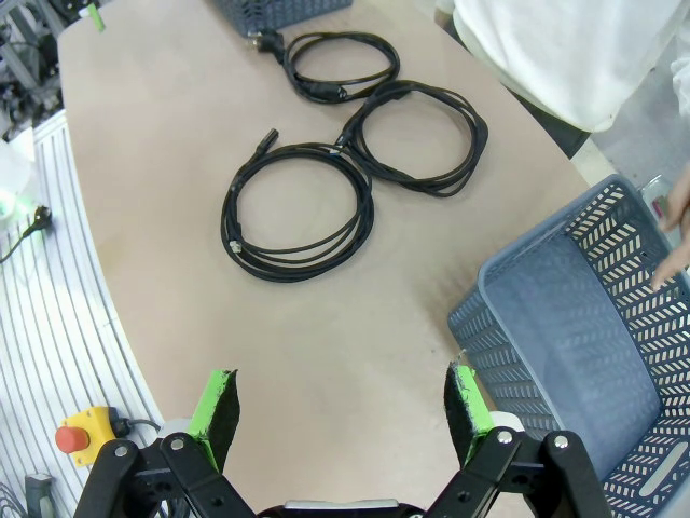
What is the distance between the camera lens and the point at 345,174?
441mm

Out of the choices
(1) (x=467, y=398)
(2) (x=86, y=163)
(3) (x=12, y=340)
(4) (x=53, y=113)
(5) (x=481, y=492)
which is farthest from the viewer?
(4) (x=53, y=113)

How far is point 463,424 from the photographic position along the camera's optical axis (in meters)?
0.114

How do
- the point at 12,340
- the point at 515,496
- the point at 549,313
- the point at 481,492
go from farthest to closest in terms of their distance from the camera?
the point at 12,340, the point at 549,313, the point at 515,496, the point at 481,492

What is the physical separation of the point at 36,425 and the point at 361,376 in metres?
0.556

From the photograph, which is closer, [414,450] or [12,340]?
[414,450]

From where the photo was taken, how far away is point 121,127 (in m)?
0.465

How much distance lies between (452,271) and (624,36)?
365mm

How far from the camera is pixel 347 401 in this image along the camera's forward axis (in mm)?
368

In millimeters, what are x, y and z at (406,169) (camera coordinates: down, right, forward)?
(-116, 73, 450)

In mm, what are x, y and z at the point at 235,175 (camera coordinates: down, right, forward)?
(-109, -130, 441)

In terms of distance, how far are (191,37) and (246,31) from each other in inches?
4.08

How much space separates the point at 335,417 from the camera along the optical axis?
0.363 metres

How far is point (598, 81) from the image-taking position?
387 mm

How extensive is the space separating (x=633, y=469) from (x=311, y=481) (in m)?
0.356

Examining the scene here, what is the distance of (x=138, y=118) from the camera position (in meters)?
0.469

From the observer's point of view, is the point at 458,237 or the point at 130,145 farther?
the point at 130,145

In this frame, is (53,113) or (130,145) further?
(53,113)

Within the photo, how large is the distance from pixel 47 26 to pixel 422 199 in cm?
215.4

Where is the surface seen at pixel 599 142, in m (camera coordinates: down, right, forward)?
(-0.551, 1.128, 1.406)

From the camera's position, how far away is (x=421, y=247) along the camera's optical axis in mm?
420

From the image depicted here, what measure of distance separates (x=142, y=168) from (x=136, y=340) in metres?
0.219

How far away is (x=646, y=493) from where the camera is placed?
253mm
